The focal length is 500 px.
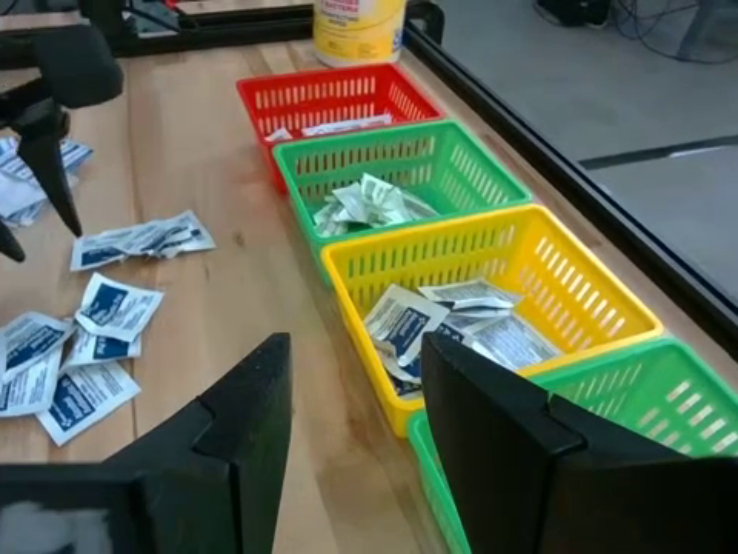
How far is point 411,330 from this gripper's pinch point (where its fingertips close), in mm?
189

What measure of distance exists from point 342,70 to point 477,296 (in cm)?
27.0

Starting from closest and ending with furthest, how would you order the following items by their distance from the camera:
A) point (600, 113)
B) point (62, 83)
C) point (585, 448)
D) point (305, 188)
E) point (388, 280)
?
1. point (585, 448)
2. point (62, 83)
3. point (388, 280)
4. point (305, 188)
5. point (600, 113)

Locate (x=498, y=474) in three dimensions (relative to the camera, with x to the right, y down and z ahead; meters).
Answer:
(0.020, 0.031, 0.081)

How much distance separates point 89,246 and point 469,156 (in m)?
0.292

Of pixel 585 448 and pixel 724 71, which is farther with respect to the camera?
pixel 724 71

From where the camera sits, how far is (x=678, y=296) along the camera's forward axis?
0.364m

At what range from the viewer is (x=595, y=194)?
0.425m

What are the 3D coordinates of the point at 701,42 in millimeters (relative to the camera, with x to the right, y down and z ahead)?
(1923, -1364, 3080)

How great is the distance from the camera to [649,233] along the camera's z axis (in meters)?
0.397

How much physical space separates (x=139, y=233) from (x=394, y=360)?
0.217 meters

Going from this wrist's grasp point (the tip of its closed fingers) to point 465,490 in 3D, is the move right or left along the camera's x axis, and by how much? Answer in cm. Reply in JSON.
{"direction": "right", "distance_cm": 1.8}

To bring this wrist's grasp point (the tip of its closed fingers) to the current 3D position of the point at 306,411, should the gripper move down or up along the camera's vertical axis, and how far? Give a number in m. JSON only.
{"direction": "down", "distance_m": 0.057}

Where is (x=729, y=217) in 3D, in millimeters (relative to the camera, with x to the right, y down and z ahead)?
(1319, -218, 1962)

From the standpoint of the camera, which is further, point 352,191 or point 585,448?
point 352,191

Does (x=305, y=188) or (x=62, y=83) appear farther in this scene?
(x=305, y=188)

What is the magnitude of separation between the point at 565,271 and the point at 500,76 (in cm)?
267.7

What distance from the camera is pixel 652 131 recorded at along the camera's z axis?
238.7 cm

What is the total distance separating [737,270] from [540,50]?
1809 millimetres

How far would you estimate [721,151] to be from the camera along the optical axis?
231.0cm

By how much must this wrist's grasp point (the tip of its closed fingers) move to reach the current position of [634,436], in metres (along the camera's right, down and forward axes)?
(0.036, 0.003, -0.040)

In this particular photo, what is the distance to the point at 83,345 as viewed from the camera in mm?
279

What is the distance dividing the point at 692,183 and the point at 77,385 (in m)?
2.386

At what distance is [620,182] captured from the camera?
81.74 inches

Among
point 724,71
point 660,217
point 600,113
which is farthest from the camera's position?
point 724,71

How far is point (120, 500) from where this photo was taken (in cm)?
3.4

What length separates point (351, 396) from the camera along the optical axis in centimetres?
28.9
